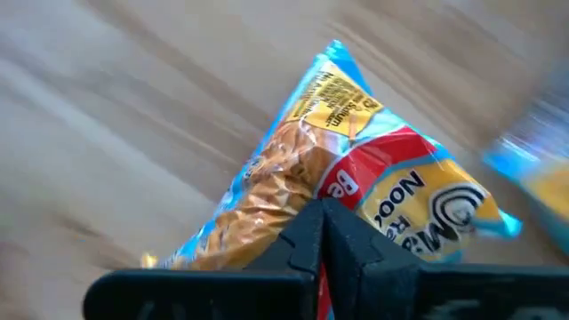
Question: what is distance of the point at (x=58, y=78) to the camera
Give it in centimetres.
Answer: About 13.1 centimetres from the camera.

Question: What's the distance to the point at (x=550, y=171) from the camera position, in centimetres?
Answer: I'd say 12.4 centimetres.

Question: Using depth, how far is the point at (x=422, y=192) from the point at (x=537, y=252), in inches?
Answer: 4.2 inches

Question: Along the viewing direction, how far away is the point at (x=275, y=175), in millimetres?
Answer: Maybe 102 millimetres.

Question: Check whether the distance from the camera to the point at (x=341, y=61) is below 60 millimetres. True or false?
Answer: False.

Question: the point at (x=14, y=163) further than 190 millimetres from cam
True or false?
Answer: False.

